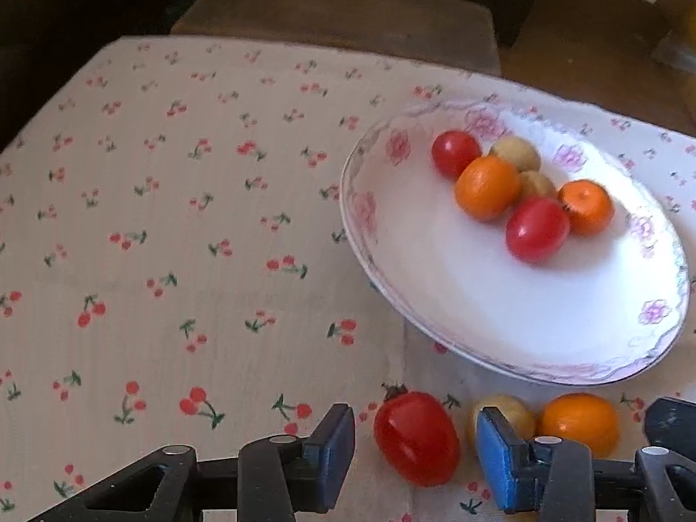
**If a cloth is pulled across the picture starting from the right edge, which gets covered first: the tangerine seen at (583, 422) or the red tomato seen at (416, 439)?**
The tangerine.

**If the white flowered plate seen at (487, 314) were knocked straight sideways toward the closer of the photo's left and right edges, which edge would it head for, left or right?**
Right.

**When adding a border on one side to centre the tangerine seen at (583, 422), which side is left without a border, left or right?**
Left.

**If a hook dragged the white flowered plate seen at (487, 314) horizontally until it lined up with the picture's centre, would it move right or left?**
Left.

